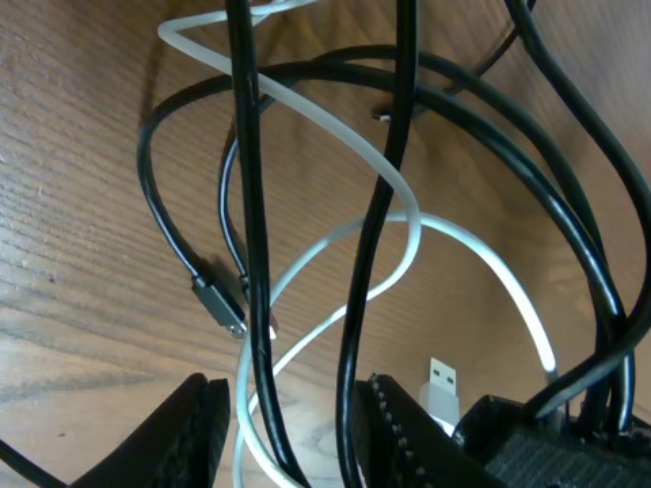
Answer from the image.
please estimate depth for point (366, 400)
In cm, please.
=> About 8.2 centimetres.
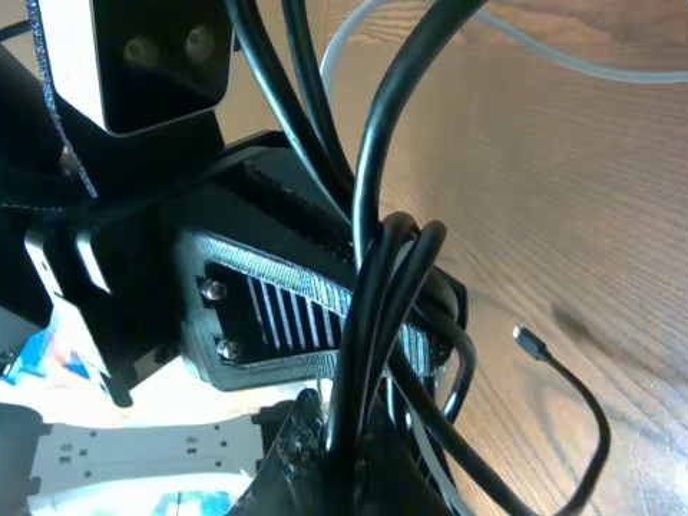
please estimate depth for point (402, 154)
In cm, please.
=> About 53.1 centimetres.
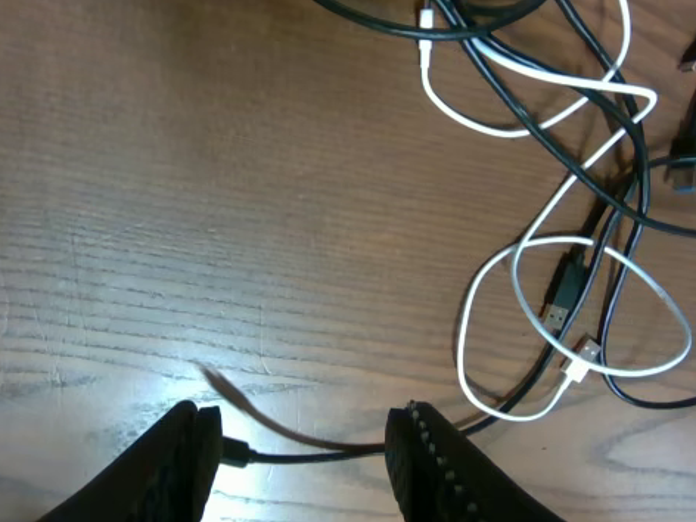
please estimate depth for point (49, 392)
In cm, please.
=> About 21.3 centimetres.
